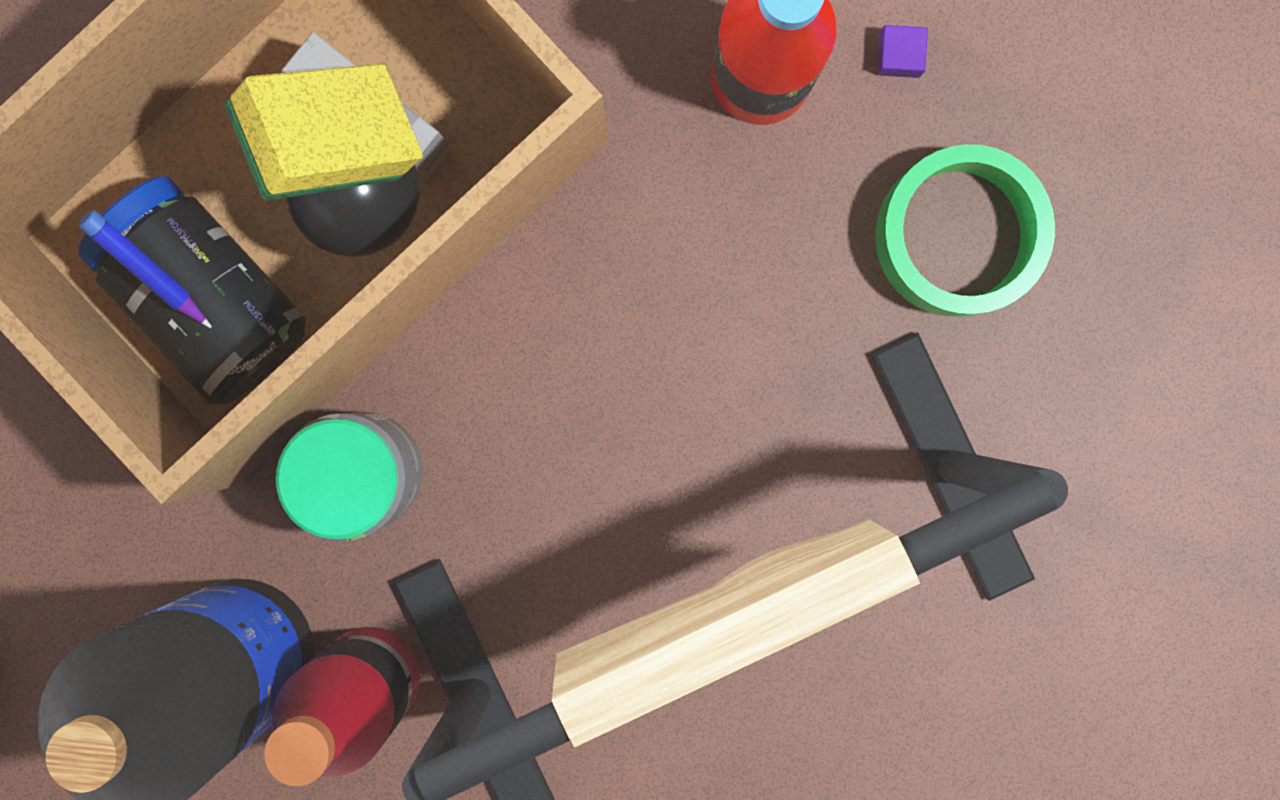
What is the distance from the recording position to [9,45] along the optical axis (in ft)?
3.609

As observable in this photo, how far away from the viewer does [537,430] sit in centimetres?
110.1

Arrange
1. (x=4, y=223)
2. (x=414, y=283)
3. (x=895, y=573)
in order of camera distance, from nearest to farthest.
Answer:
1. (x=895, y=573)
2. (x=414, y=283)
3. (x=4, y=223)

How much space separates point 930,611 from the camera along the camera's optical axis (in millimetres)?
1101

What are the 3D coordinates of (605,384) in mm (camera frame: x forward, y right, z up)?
(1100, -20, 9)

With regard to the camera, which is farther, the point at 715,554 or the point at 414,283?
the point at 715,554

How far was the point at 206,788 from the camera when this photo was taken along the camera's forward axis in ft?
3.617

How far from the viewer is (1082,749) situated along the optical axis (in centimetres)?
110.1

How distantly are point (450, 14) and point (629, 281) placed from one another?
7.43 inches

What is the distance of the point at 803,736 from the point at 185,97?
524 millimetres

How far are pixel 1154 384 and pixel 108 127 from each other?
24.42 inches

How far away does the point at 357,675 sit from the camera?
3.142 ft

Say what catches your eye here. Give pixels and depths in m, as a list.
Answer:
- jar [349, 475]: 0.993 m

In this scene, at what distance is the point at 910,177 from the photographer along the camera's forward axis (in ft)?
3.448

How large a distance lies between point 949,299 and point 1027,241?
66 millimetres

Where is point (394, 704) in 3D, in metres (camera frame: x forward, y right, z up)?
(0.989, -0.130, -0.161)

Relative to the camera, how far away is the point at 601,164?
43.29 inches
